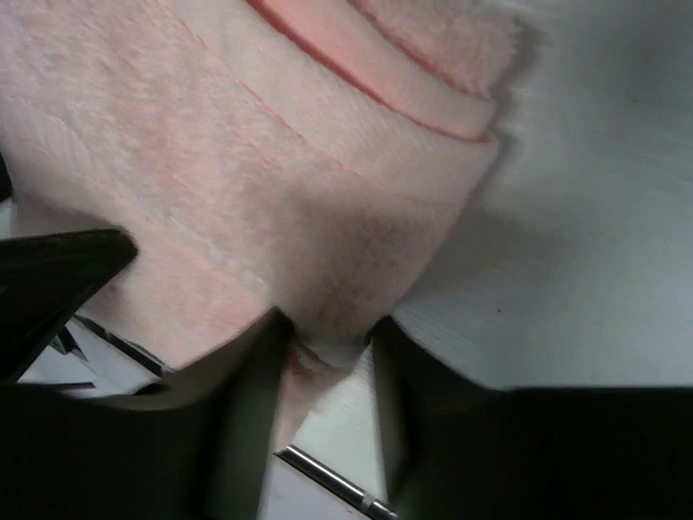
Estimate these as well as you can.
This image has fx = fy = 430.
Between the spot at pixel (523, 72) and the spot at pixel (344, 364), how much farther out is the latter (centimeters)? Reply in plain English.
Roughly 5.9 cm farther from the camera.
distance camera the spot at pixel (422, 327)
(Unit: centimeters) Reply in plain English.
Looks like 14.7 cm.
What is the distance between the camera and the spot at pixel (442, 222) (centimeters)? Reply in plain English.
I'd say 11.3 cm.
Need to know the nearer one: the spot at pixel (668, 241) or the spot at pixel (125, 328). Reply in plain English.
The spot at pixel (668, 241) sits closer.
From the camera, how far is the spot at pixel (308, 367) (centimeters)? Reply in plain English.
The camera is 14.9 cm from the spot at pixel (308, 367).
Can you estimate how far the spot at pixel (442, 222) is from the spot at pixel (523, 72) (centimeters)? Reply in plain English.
Straight line: 4.0 cm.
